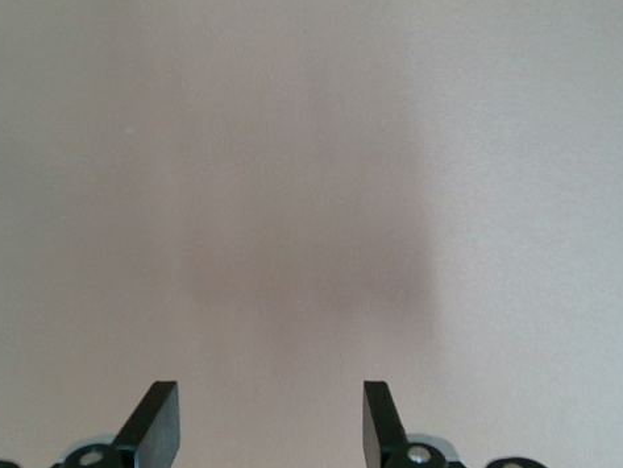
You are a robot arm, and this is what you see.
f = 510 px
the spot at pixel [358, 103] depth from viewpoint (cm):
22.0
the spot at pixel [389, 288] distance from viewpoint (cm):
22.8
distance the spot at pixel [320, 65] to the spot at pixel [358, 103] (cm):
2.4
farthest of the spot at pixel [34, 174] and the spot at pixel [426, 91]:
spot at pixel [34, 174]
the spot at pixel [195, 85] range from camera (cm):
23.3
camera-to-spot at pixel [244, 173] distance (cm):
23.4
